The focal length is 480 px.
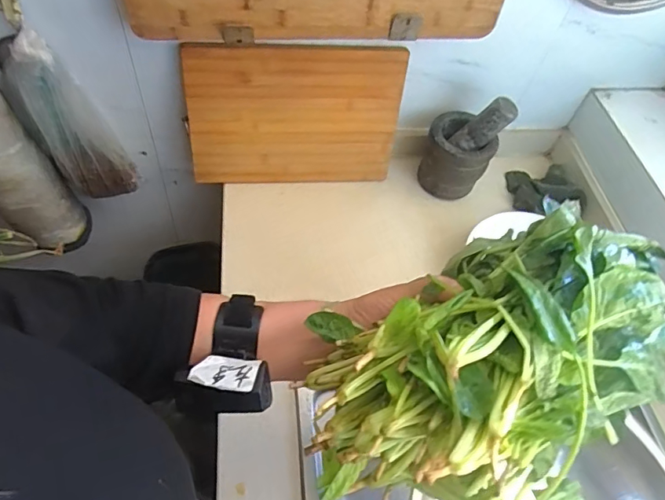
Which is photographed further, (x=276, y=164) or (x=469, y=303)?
(x=276, y=164)

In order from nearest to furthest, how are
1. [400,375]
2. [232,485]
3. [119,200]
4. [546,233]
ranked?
[400,375] < [546,233] < [232,485] < [119,200]

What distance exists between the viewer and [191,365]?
0.356m

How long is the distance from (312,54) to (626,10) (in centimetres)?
44.2

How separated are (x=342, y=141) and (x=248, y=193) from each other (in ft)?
0.556

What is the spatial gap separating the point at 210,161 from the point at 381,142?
0.266 m

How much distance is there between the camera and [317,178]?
772mm

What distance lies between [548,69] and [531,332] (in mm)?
602

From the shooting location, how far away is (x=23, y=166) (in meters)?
0.662

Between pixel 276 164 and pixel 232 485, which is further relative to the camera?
pixel 276 164

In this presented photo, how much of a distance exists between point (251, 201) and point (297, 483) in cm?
40.0

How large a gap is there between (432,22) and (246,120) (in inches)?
11.14

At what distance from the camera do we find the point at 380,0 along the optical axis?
56.0cm

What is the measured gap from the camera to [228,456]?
0.532 m

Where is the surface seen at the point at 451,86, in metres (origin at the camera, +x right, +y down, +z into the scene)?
(0.186, -0.257, 0.750)

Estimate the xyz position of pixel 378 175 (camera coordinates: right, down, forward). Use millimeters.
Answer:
(75, -124, 789)

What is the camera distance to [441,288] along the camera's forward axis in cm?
34.9

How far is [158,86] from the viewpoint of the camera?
0.675 metres

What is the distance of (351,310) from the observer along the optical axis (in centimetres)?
39.1

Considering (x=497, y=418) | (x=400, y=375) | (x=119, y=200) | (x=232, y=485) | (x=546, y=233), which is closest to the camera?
(x=497, y=418)

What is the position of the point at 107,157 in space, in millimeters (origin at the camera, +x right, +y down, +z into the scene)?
(-338, -140, 703)

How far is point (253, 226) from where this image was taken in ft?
2.384

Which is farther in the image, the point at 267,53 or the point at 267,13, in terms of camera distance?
the point at 267,53
